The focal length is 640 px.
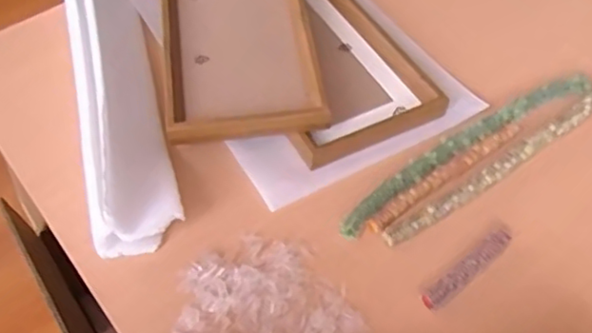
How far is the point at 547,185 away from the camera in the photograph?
1.945 feet

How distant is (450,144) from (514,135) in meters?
0.060

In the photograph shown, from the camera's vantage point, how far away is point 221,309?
1.639 feet

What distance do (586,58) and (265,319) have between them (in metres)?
0.443

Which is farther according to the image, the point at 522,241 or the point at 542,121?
the point at 542,121

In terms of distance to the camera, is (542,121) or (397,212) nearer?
(397,212)

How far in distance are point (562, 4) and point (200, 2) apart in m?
0.391

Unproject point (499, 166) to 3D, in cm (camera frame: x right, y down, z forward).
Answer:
(17.9, 0.2, 59.8)

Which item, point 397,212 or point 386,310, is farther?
point 397,212

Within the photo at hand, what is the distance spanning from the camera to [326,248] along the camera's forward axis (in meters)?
0.547

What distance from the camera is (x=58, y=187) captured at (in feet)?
1.920

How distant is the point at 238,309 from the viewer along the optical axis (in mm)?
498

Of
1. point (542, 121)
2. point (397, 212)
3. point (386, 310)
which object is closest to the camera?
point (386, 310)

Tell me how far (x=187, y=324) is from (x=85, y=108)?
214mm

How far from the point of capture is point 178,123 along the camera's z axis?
0.573 meters

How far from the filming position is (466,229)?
1.819ft

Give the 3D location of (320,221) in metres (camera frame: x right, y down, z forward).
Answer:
(0.020, 0.049, 0.563)

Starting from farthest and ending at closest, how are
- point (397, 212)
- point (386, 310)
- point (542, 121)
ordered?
point (542, 121) > point (397, 212) > point (386, 310)

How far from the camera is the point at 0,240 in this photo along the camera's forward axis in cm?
134.6

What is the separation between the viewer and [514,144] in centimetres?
61.4

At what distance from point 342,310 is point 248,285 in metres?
0.076

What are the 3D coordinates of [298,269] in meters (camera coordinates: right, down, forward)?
(0.001, 0.086, 0.528)

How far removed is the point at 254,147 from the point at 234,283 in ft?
0.468
